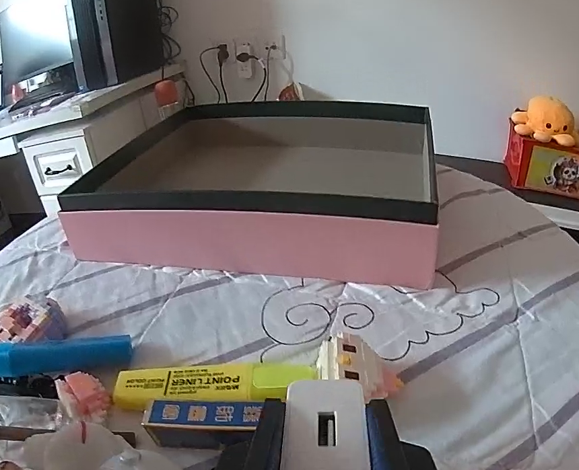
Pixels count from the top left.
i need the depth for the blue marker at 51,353 19.3 cm
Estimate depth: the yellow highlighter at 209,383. 18.2 cm
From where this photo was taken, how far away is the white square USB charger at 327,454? 9.2 cm
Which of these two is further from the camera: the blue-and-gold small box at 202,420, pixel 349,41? pixel 349,41
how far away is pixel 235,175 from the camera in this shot 40.8 cm
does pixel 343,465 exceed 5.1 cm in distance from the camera yep
